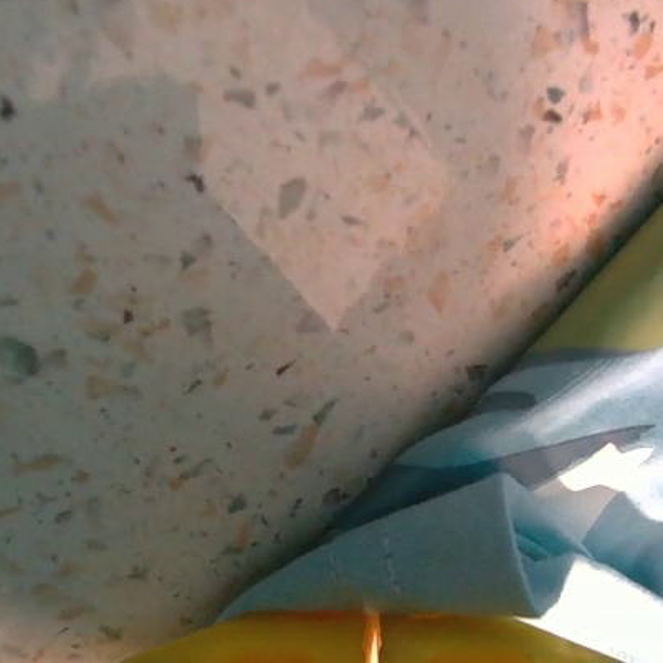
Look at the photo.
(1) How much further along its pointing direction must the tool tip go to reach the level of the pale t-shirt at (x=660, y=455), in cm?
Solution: approx. 2.0 centimeters
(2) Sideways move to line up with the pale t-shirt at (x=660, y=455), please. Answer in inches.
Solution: 1.9 inches right
